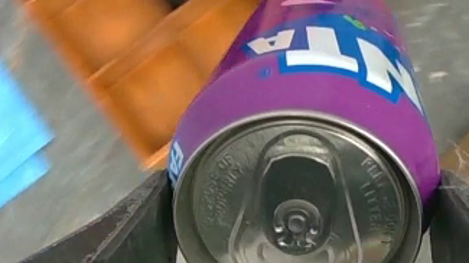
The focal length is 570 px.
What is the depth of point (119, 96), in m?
0.499
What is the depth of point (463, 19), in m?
0.523
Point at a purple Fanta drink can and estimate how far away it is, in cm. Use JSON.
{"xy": [303, 172], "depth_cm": 11.3}
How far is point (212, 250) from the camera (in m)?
0.124
